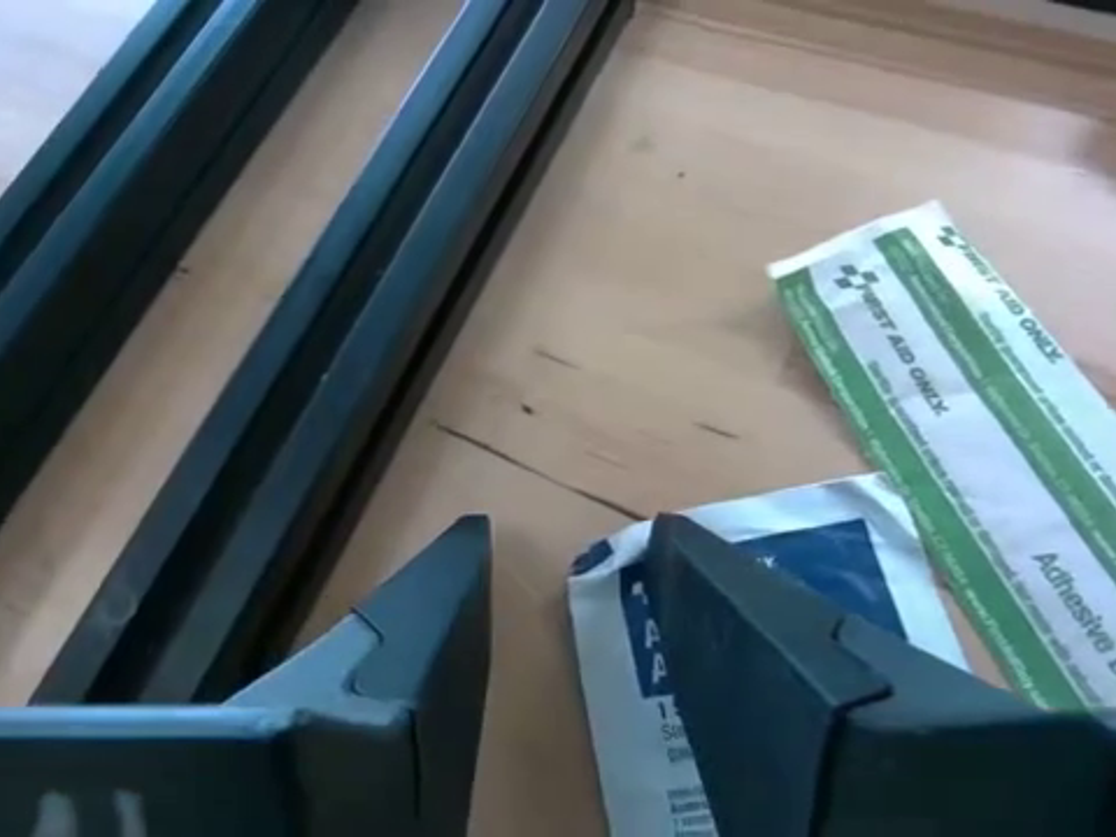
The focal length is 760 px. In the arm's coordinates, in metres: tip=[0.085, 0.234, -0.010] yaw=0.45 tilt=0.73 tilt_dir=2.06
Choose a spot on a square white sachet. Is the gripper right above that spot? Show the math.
Square white sachet: at (838, 570)
Where the gripper would land: (586, 556)
Offset right in the picture ≈ 0.034 m
Offset up in the picture ≈ -0.003 m
Picture right, in the arm's axes = (cos(yaw), sin(yaw)) = (cos(0.45), sin(0.45)) = (0.900, 0.435)
Picture up, in the arm's axes = (-sin(yaw), cos(yaw)) = (-0.435, 0.900)
Move = offset right × picture right + offset up × picture up = 0.034 × (0.900, 0.435) + (-0.003) × (-0.435, 0.900) = (0.032, 0.012) m
Target = tip + move = (0.085, 0.234) + (0.032, 0.012) = (0.117, 0.246) m
Length of the move = √(0.032² + 0.012²) = 0.034 m
Lined up (within 0.02 m)? 0.034 ≥ 0.02, so no
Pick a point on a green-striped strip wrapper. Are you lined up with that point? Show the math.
Green-striped strip wrapper: at (1010, 466)
Where the gripper would land: (586, 556)
Offset right in the picture ≈ 0.060 m
Offset up in the picture ≈ 0.011 m
Picture right, in the arm's axes = (cos(yaw), sin(yaw)) = (cos(0.45), sin(0.45)) = (0.900, 0.435)
Picture up, in the arm's axes = (-sin(yaw), cos(yaw)) = (-0.435, 0.900)
Move = offset right × picture right + offset up × picture up = 0.060 × (0.900, 0.435) + 0.011 × (-0.435, 0.900) = (0.049, 0.036) m
Target = tip + move = (0.085, 0.234) + (0.049, 0.036) = (0.134, 0.270) m
Length of the move = √(0.049² + 0.036²) = 0.061 m
Lined up (within 0.02 m)? 0.061 ≥ 0.02, so no
